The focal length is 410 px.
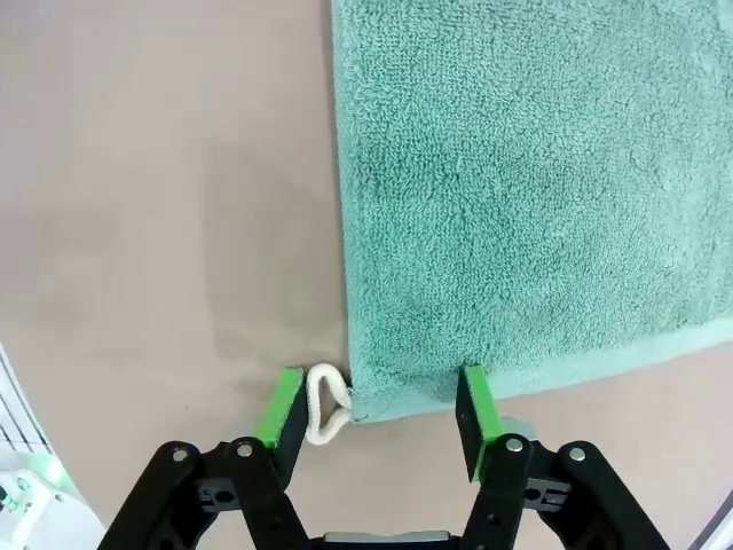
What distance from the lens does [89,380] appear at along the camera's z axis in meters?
0.139

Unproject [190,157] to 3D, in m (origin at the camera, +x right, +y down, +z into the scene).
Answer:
(-0.054, -0.039, 0.115)

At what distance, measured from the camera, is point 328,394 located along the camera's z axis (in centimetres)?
15.4

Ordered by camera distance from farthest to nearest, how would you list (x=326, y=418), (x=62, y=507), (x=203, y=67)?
(x=62, y=507) → (x=326, y=418) → (x=203, y=67)

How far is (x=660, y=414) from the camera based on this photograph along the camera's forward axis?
0.196m

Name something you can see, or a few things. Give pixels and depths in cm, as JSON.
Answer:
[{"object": "white loop tag", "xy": [326, 403], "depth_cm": 15.5}, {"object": "towel", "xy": [527, 185], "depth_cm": 13.2}]

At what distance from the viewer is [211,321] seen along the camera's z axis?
0.447ft

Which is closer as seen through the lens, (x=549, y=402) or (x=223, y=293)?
(x=223, y=293)

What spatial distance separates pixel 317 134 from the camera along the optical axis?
11.8 cm

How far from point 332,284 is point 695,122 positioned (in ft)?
0.555

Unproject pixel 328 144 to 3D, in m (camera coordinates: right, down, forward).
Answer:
(-0.012, -0.042, 0.120)

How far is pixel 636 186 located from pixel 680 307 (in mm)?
76

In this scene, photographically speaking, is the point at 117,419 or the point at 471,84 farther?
the point at 117,419

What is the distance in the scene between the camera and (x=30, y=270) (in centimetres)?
11.8

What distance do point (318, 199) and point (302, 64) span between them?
4.2 cm

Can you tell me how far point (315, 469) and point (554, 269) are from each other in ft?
0.423

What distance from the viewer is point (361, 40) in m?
0.108

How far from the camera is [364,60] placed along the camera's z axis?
0.110 m
